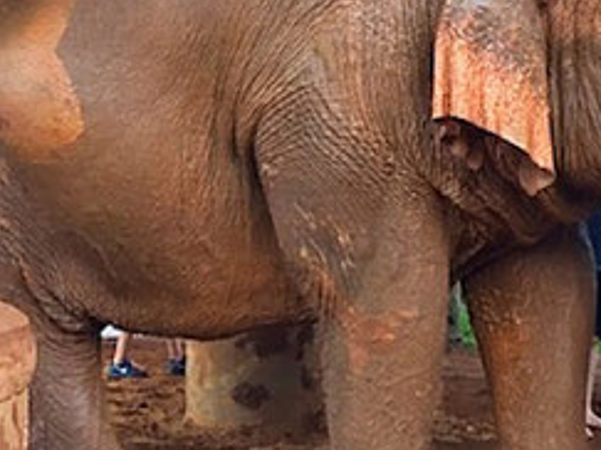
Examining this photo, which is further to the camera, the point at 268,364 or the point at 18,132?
the point at 268,364

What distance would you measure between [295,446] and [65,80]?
2951 mm

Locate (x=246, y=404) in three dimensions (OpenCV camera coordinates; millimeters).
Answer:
(-302, 982, 7504)

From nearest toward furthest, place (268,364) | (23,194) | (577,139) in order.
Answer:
(577,139)
(23,194)
(268,364)

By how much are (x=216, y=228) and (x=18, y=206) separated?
0.87m

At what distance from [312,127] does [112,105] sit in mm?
808

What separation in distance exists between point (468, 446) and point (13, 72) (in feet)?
10.9

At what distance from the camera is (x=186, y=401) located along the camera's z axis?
25.8ft

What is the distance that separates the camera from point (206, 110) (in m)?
4.83

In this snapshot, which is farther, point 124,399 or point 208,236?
point 124,399

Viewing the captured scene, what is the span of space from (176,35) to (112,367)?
5034mm

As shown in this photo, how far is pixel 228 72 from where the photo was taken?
4769 mm

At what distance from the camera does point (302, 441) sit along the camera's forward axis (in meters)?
7.32

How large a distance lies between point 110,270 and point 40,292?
35cm

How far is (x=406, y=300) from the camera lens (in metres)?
4.41

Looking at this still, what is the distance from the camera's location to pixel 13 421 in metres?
4.06

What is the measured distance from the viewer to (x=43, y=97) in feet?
16.1

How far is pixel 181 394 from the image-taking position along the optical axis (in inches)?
340

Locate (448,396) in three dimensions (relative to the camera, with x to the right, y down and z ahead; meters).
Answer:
(0.90, 1.05, 8.53)

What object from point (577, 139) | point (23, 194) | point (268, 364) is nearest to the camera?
point (577, 139)

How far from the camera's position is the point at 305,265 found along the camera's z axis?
4536 millimetres

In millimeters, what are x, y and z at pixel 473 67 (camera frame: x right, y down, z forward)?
(508, -465, 4078)

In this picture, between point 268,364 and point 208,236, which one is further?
point 268,364
